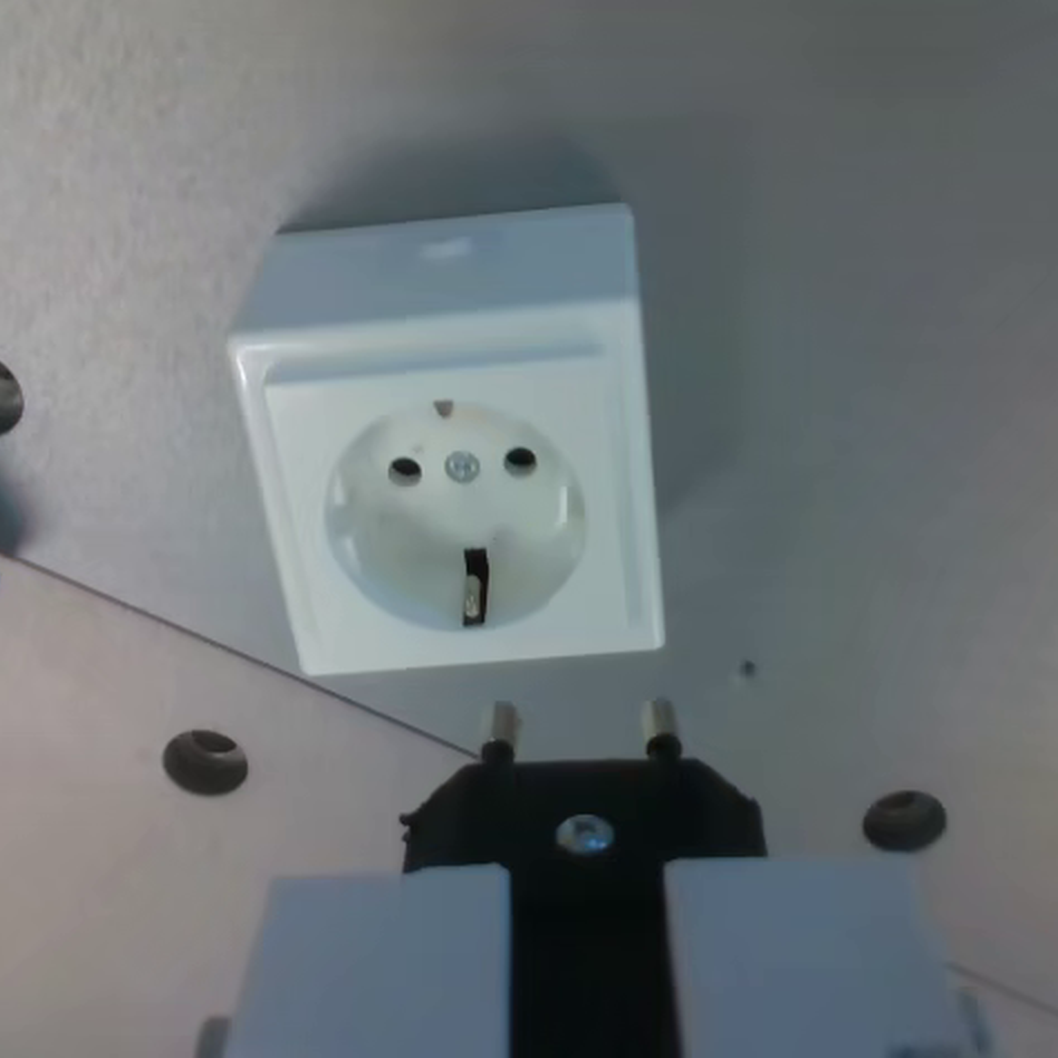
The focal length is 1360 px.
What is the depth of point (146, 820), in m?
0.303
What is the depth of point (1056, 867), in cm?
30.6
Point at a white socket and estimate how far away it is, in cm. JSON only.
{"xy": [443, 371], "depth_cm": 19.7}
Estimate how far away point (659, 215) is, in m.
0.235
